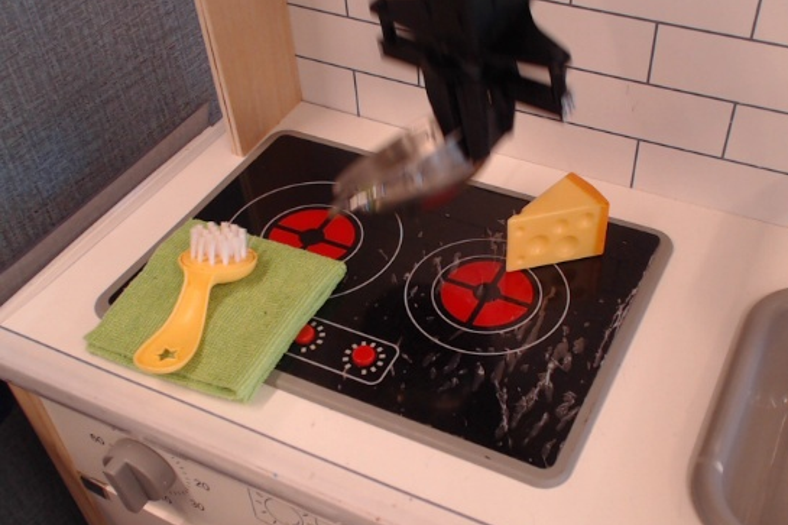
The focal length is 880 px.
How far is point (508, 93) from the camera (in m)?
0.393
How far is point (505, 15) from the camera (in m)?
0.382
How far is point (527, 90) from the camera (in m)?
0.384
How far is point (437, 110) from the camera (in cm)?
41.9
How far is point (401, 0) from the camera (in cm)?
40.5
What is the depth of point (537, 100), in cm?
38.5
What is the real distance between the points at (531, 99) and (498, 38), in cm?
3.0
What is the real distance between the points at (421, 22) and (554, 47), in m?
0.064
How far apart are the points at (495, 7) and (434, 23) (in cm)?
2.7
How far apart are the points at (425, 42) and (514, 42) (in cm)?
5.5
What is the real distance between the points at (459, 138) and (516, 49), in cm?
6.9
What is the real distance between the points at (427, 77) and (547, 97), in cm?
6.0
